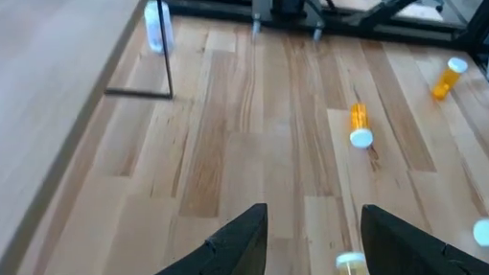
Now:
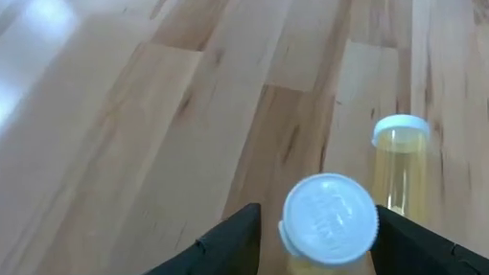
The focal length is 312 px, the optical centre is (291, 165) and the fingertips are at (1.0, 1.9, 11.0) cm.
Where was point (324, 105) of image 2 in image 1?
[303, 245]
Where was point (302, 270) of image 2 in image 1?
out of view
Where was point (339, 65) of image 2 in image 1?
[304, 214]
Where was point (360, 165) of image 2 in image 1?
out of view
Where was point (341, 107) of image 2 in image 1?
[313, 244]
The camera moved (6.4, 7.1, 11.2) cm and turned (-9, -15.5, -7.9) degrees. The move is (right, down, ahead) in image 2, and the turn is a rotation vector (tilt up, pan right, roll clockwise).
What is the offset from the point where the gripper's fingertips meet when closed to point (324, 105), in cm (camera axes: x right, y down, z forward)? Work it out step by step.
Same point in image 1: (303, 245)
Lens distortion: small
Corrected for the turn = (303, 245) rotated by (9, 15.5, 7.9) degrees = (381, 203)
Disparity in y = 203 - 105 = 98 px
Pixels from centre = 203 - 165 = 38 px
Depth = (focal length * move down - pixels from centre * move ahead) / disparity = (312 * 7.1 - 38 * 11.2) / 98 = (2215.2 - 425.6) / 98 = 1789.6 / 98 = 18.3 cm
Right of the camera = (x - centre x) * depth / focal length = (324 - 291) * 18.3 / 312 = 1.9 cm
Down from the camera = (y - centre y) * depth / focal length = (105 - 165) * 18.3 / 312 = -3.5 cm
Offset = (right, down, depth) - fingertips = (1.9, -3.5, 18.3) - (1.0, 1.9, 11.0) = (0.9, -5.4, 7.3) cm
Between the fingers? no
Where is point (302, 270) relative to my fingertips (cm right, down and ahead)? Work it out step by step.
Same point in image 1: out of view, so can't triangulate
Depth ~ 13.6 cm
Right of the camera = (x - centre x) * depth / focal length = (302 - 291) * 13.6 / 312 = 0.5 cm
Down from the camera = (y - centre y) * depth / focal length = (270 - 165) * 13.6 / 312 = 4.6 cm
Offset = (right, down, depth) - fingertips = (0.5, 4.6, 13.6) - (1.0, 1.9, 11.0) = (-0.5, 2.7, 2.6) cm
Between the fingers? no
